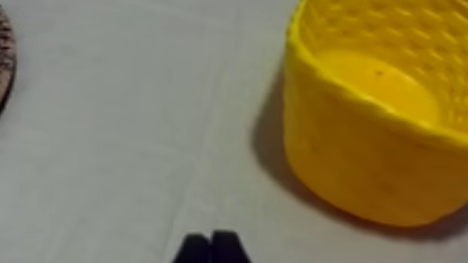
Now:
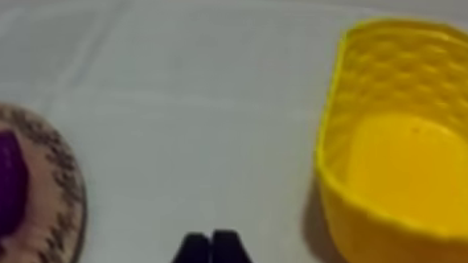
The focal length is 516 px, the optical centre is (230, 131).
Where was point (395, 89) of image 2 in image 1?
[364, 27]
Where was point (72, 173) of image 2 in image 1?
[6, 44]
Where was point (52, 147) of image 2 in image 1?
out of view
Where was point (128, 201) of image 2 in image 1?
[62, 81]
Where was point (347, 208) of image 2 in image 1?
[317, 84]
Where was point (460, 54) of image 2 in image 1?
[437, 1]
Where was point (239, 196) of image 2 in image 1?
[185, 96]
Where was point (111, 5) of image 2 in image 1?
out of view
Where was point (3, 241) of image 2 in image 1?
out of view
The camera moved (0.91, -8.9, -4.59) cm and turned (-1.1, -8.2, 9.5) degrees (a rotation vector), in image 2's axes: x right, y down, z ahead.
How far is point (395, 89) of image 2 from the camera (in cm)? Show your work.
In image 1: (364, 27)
Lens distortion: too large to triangulate
Estimated depth ≈ 48.5 cm
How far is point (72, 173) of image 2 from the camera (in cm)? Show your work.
In image 1: (6, 44)
Lens distortion: too large to triangulate
Estimated depth ≈ 44.4 cm
